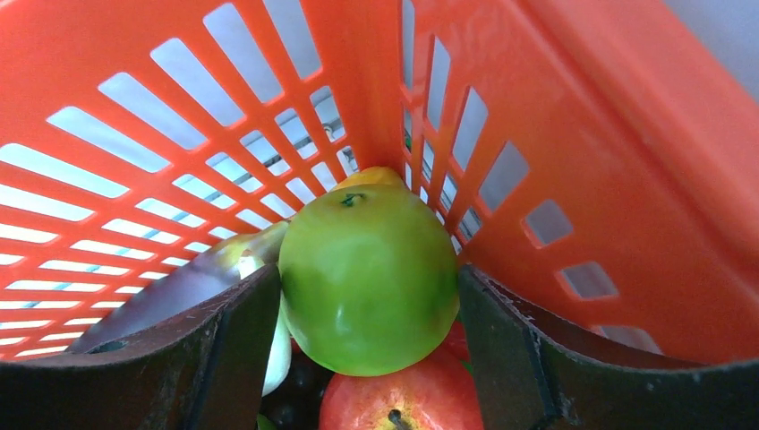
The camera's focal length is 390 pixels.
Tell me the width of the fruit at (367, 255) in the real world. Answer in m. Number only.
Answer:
0.063
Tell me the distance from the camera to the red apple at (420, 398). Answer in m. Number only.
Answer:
0.158
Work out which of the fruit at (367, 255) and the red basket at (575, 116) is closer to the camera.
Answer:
red basket
